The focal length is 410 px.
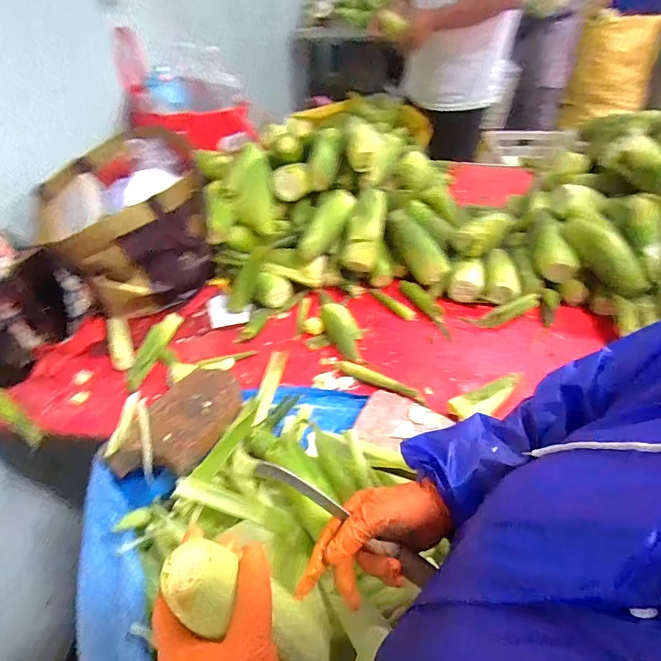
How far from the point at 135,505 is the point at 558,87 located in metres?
2.634

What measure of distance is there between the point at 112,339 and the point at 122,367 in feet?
0.235

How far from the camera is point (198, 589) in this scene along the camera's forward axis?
270 millimetres

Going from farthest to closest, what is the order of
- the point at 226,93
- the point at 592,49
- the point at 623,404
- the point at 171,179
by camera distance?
the point at 592,49
the point at 226,93
the point at 171,179
the point at 623,404

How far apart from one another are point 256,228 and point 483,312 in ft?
1.704

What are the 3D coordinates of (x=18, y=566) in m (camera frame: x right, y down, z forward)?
(-0.634, 0.481, 0.829)

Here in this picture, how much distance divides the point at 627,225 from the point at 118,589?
1127 mm

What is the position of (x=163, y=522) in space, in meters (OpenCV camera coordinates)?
(-0.231, 0.265, 0.564)

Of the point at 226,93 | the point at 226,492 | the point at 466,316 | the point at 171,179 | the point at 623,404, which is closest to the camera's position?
the point at 623,404

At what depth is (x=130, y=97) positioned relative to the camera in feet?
3.498

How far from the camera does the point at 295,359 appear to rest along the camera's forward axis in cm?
77.1

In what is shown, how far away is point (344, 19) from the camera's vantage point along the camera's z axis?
2323 millimetres

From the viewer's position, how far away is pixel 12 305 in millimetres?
717

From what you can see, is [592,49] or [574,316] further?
[592,49]

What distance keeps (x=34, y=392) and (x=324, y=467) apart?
1.693 ft

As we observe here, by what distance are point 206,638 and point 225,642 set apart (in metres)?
0.014

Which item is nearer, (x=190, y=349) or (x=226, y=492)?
(x=226, y=492)

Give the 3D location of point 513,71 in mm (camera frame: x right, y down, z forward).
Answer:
(869, -1234, 1940)

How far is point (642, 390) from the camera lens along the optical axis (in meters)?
0.262

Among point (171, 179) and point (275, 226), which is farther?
point (275, 226)

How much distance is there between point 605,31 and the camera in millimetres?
1897

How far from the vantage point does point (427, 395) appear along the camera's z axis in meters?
0.715

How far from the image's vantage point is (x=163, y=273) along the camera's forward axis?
2.664 feet
